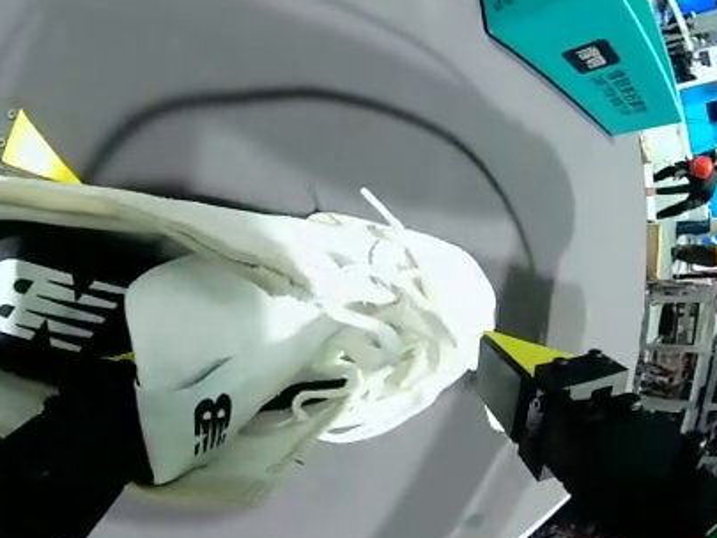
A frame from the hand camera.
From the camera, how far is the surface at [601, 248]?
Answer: It's about 0.447 m away.
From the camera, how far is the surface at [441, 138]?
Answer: It's about 0.257 m away.
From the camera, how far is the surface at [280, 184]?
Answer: It's about 0.192 m away.
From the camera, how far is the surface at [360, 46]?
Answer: It's about 0.214 m away.
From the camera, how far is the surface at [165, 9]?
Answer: It's about 0.144 m away.
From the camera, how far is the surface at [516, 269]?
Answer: It's about 0.316 m away.
